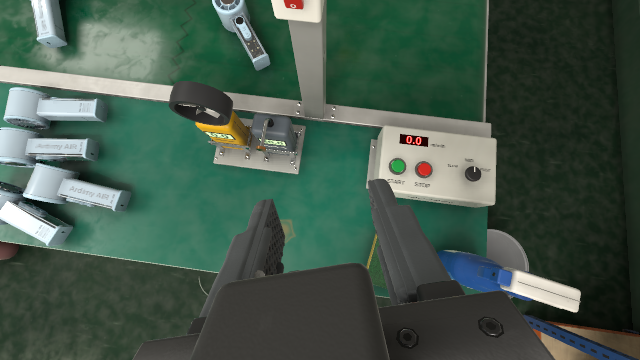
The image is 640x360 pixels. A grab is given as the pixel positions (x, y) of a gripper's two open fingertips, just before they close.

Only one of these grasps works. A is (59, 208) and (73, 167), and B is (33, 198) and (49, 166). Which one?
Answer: A

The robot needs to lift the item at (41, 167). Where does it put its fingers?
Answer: [[82, 209], [95, 177]]

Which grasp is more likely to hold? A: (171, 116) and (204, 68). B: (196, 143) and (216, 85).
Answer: B

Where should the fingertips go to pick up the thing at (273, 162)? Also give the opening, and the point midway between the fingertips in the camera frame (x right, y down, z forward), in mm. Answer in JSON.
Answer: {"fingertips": [[191, 127], [225, 79]], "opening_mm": 82, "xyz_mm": [-153, -106, 377]}

